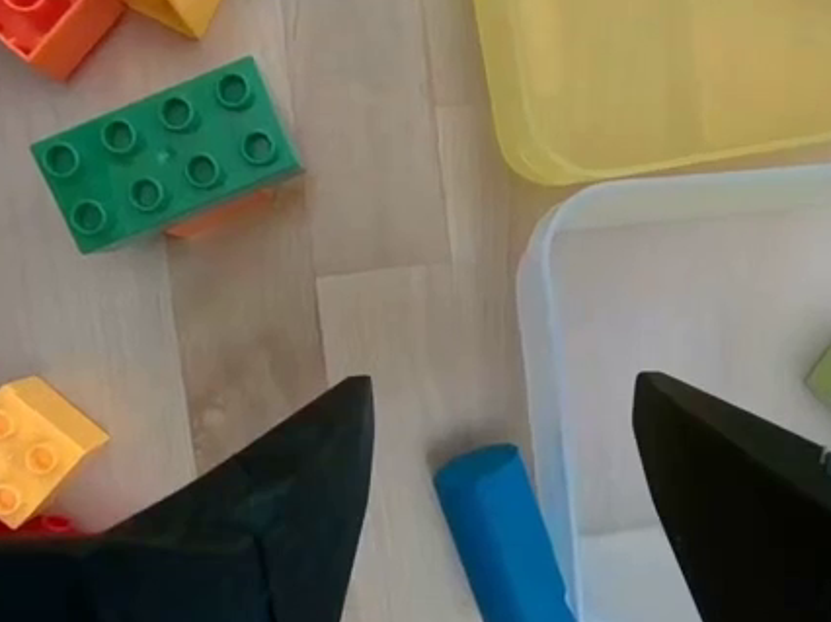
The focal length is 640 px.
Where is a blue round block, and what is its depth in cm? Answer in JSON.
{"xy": [482, 482], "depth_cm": 19.6}
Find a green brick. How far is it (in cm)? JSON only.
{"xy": [178, 153], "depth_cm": 17.1}
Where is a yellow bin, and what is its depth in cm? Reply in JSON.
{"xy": [672, 61], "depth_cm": 22.4}
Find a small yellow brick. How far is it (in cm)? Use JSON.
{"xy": [8, 459], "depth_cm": 19.1}
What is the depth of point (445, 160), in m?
0.22
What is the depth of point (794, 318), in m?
0.23
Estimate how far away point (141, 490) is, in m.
0.21
